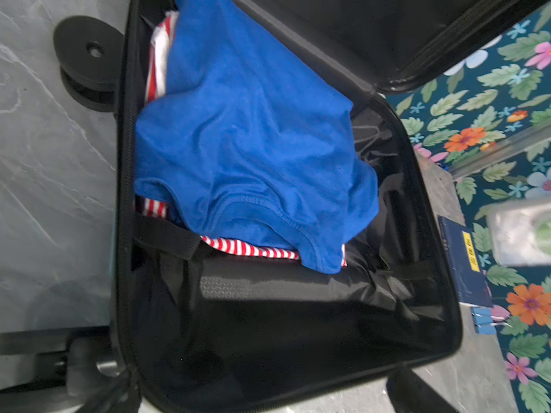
Query: Which direction, left or right, would you tug the black caster wheel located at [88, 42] to get it farther from the middle of the image?
Result: left
Query: Which edge of the image, right or left, is the black caster wheel closer to than the gripper is?
Result: left
Query: Which side of centre would the red-striped cloth located at [153, 208] appear on in a copy of this photo wrongly mirrored left-to-right once, left or right?
Result: right
